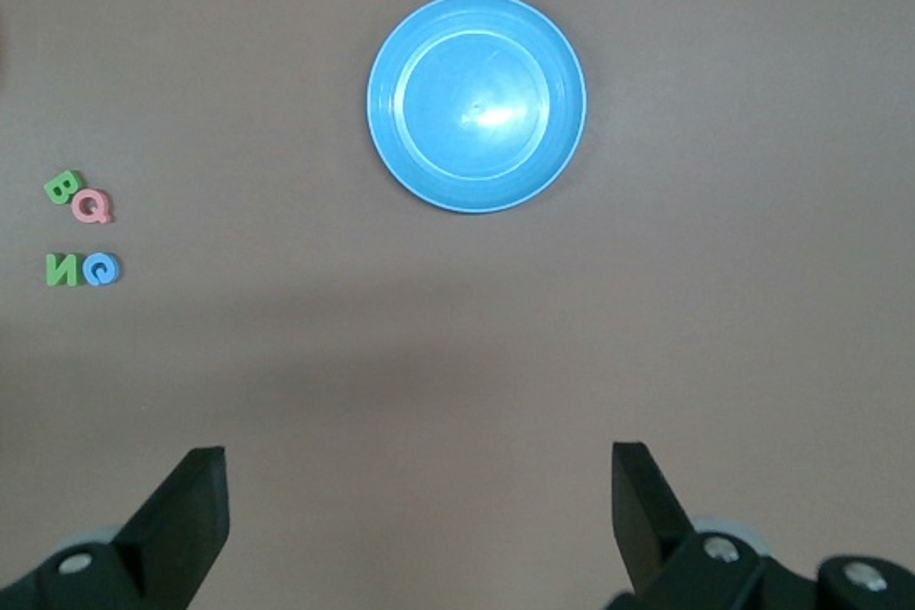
Edge to edge, how wide is the blue plate located at (476, 81)? about 19.7cm
